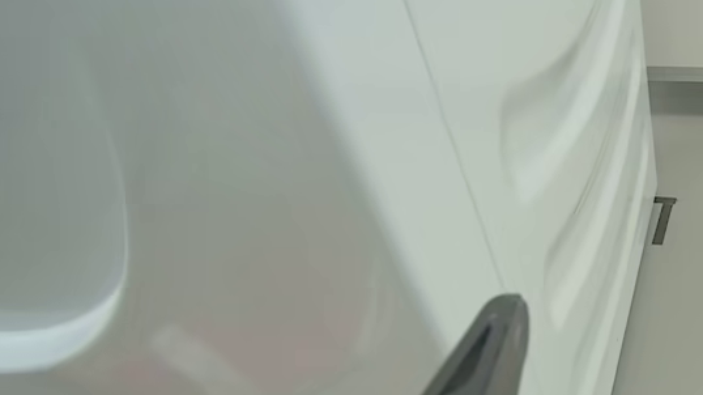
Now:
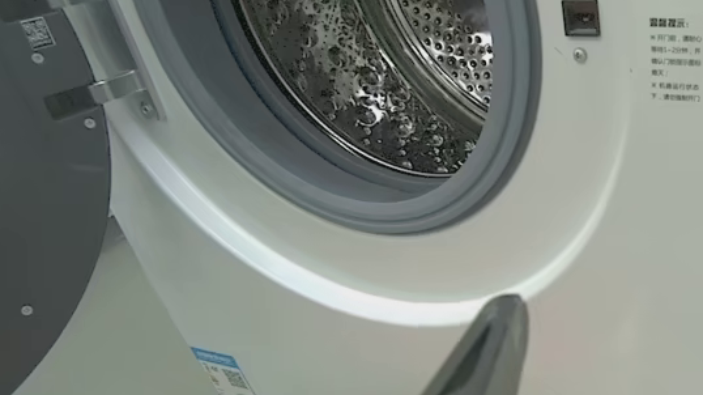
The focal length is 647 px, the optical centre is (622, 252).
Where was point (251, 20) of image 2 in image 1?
out of view
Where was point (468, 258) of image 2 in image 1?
[18, 263]
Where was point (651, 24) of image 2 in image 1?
out of view
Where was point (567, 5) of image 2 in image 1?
out of view
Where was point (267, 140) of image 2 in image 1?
out of view
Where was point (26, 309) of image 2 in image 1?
out of view
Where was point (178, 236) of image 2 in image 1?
out of view
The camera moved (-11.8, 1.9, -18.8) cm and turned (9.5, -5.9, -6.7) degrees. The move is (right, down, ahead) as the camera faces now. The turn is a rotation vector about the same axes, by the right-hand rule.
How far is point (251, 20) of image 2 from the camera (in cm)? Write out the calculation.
In image 1: out of view, so can't triangulate
Depth by eye ≈ 52.6 cm
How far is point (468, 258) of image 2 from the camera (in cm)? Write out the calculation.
In image 1: (18, 263)
Lens distortion: too large to triangulate
Depth by eye ≈ 48.3 cm
